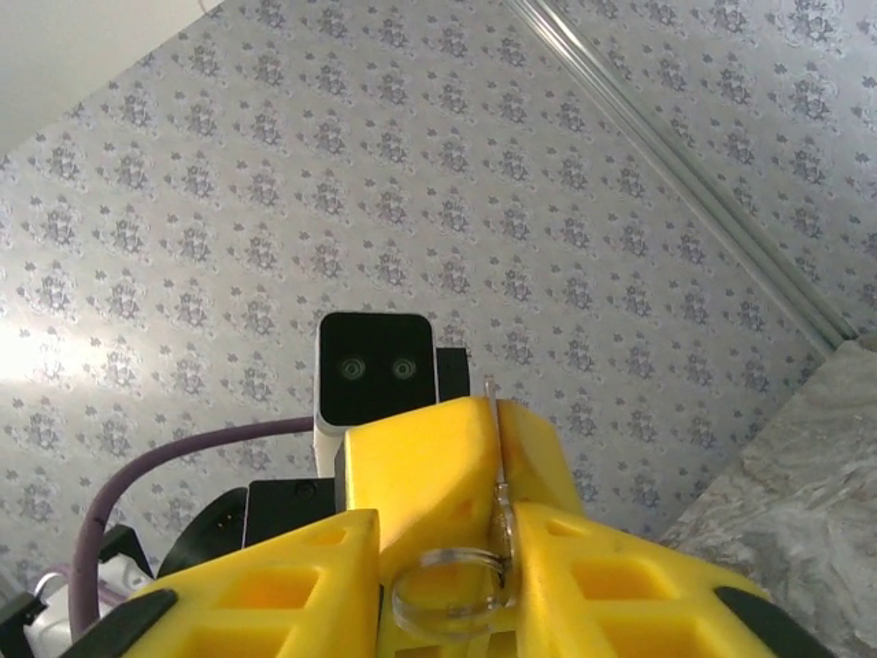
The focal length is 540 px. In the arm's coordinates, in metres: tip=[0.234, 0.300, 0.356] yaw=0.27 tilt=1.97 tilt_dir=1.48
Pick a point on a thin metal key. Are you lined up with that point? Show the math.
Thin metal key: pixel (500, 480)
Going straight down, the gripper lands at: (446, 532)
Error right in the image ≈ 0.013 m
Error up in the image ≈ 0.001 m
Image right, in the arm's axes = (cos(yaw), sin(yaw)) = (cos(0.27), sin(0.27)) = (0.964, 0.267)
Image up, in the arm's axes = (-sin(yaw), cos(yaw)) = (-0.267, 0.964)
Move = error right · image right + error up · image up = 0.013 · (0.964, 0.267) + 0.001 · (-0.267, 0.964) = (0.012, 0.004) m
Goal = tip + move = (0.234, 0.300) + (0.012, 0.004) = (0.246, 0.304) m
Length of the move = √(0.012² + 0.004²) = 0.013 m
Lined up (within 0.02 m)? 0.013 < 0.02, so yes
